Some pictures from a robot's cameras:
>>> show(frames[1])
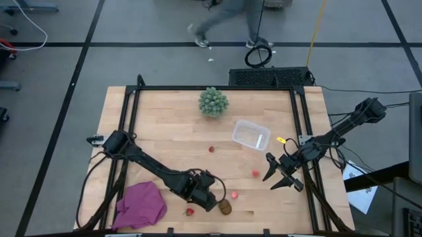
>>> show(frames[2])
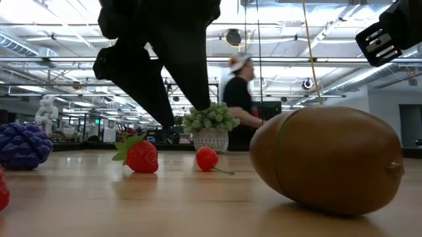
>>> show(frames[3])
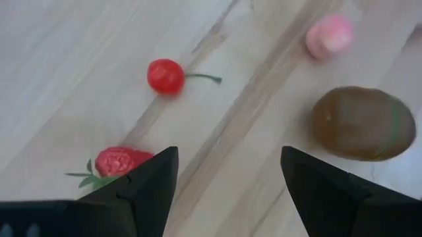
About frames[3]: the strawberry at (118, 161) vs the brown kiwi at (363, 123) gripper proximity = strawberry
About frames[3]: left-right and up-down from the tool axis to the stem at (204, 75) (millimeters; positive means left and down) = 16, -32
